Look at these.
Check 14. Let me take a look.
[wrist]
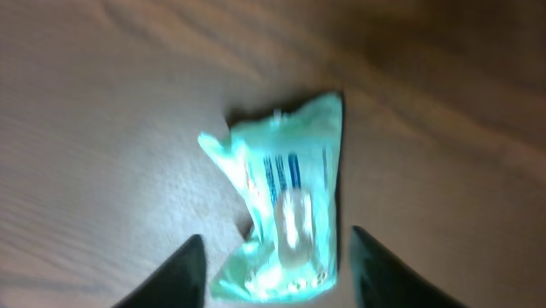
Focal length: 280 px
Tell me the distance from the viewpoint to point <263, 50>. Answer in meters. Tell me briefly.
Approximately 0.160m.
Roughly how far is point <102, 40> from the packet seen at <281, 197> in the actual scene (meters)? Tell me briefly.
About 0.139m apart.
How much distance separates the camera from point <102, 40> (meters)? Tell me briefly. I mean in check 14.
Approximately 0.164m.
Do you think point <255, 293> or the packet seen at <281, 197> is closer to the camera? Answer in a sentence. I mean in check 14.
That's the packet seen at <281, 197>.
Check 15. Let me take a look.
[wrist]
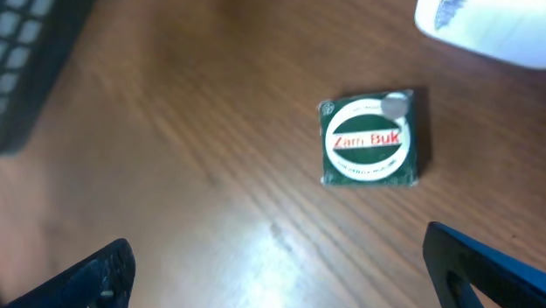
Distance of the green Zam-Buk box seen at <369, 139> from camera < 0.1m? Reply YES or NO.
NO
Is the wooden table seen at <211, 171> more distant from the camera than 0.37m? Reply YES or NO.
NO
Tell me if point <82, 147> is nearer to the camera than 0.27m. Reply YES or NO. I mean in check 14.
YES
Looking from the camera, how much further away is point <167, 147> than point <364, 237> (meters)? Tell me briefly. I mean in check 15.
Around 0.084m deeper.
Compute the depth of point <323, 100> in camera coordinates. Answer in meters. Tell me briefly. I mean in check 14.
Roughly 0.164m from the viewpoint.
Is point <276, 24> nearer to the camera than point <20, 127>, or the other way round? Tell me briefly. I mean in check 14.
Point <276, 24>, it seems.
